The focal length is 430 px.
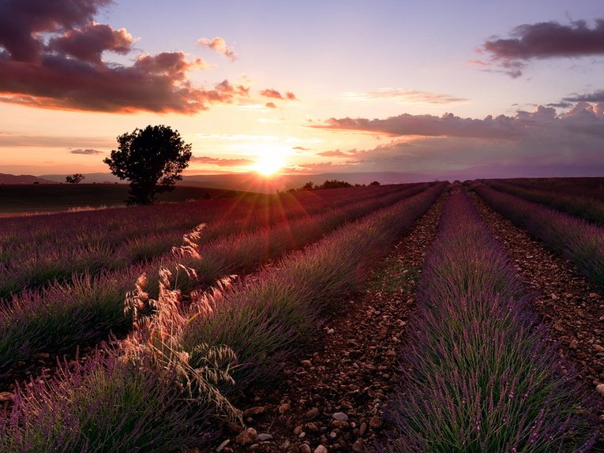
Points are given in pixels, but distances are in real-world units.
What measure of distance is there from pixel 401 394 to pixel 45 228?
44.0 ft

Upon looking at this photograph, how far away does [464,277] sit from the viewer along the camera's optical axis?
532 cm

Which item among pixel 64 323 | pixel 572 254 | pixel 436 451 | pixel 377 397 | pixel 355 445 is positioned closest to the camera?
pixel 436 451

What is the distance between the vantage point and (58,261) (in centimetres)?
789

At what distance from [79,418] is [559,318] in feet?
17.5

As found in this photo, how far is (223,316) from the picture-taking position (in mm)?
4021

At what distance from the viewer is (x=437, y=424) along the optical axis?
2098mm

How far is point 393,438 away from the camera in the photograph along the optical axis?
2.80m

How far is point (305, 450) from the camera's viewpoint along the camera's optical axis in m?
2.88

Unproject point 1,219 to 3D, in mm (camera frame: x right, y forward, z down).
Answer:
(-12395, 18735, -244)

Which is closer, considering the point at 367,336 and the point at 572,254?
the point at 367,336

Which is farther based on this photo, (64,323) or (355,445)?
(64,323)

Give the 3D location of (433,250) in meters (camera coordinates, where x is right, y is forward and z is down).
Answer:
(2.65, 8.44, 0.49)

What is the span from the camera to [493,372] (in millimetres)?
2607

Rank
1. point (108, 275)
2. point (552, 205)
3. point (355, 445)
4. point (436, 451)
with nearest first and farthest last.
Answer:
point (436, 451) → point (355, 445) → point (108, 275) → point (552, 205)

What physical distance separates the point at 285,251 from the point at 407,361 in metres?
6.62

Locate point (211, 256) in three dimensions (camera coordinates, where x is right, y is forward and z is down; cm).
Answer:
(-163, 804, 56)

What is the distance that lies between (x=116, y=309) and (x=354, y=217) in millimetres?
11862

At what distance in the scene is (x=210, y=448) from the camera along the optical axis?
2973 millimetres

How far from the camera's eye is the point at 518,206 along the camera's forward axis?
685 inches

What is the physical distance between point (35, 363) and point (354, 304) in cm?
393

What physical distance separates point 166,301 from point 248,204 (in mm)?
22752

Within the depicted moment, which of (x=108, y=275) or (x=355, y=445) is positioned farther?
(x=108, y=275)
